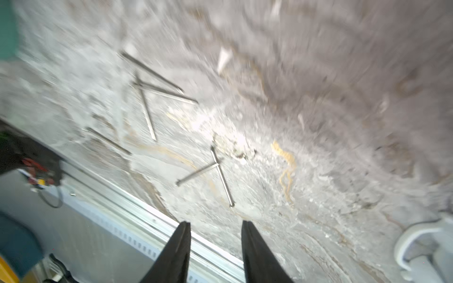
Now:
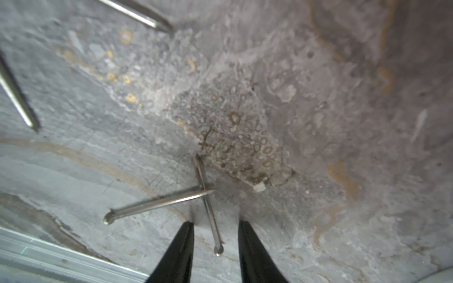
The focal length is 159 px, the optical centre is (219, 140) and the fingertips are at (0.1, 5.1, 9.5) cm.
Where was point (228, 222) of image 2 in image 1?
[233, 186]
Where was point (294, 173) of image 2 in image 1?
[256, 152]
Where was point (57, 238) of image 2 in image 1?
[153, 202]
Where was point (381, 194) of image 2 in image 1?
[308, 160]
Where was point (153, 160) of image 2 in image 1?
[195, 150]
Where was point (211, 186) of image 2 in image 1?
[220, 162]
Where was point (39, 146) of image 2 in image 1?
[155, 149]
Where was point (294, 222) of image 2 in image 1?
[269, 183]
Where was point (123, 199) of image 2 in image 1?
[183, 173]
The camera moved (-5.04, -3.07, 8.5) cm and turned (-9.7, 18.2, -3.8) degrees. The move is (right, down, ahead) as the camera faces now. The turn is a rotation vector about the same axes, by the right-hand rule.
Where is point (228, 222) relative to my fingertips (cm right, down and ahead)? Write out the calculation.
In image 1: (233, 186)
Lens distortion: small
Corrected for the turn = (233, 186) rotated by (9.7, -18.2, 3.8) degrees = (180, 158)
Parallax in y = 158 - 222 = -64 px
Pixels from centre = 158 - 140 = 18 px
Depth = (focal length * move down - pixels from centre * move ahead) / parallax = (159 * (-3.07) - 18 * 8.5) / (-64) = (-488.13 - 153) / (-64) = -641.13 / (-64) = 10.0 cm
Right of the camera ~ 0.5 cm
Down from the camera ~ 4.8 cm
Offset = (right, down, depth) - fingertips = (0.5, 4.8, 10.0) - (0.1, 5.1, 9.5) = (0.4, -0.3, 0.5) cm
Between the fingers? maybe
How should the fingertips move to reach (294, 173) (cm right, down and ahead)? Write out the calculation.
In image 1: (256, 152)
Lens distortion: small
Corrected for the turn = (256, 152) rotated by (9.7, -18.2, 3.8) degrees = (205, 126)
Parallax in x = 205 - 294 = -89 px
Pixels from centre = 205 - 219 = -14 px
Depth = (focal length * move right - pixels from centre * move ahead) / parallax = (159 * (-5.04) - (-14) * 8.5) / (-89) = (-801.36 - (-119)) / (-89) = -682.36 / (-89) = 7.7 cm
Right of the camera = (x - centre x) * depth / focal length = (294 - 219) * 7.7 / 159 = 3.6 cm
Down from the camera = (y - centre y) * depth / focal length = (173 - 140) * 7.7 / 159 = 1.6 cm
Offset = (right, down, depth) - fingertips = (3.6, 1.6, 7.7) - (0.1, 5.1, 9.5) = (3.5, -3.5, -1.8) cm
Between the fingers? no
